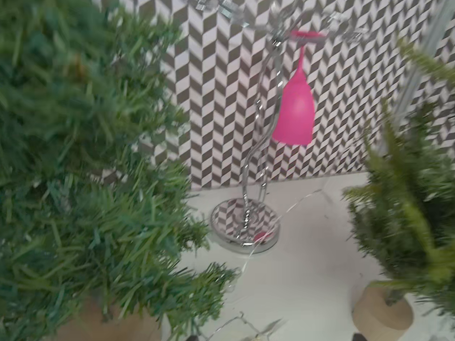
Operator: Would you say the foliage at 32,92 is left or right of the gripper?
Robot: Compared with the jaws, the foliage at 32,92 is off to the left.
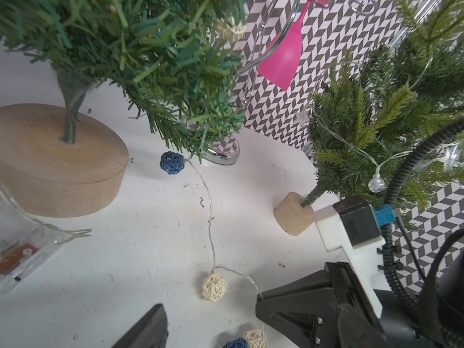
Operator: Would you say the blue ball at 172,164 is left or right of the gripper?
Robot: Compared with the jaws, the blue ball at 172,164 is off to the left.
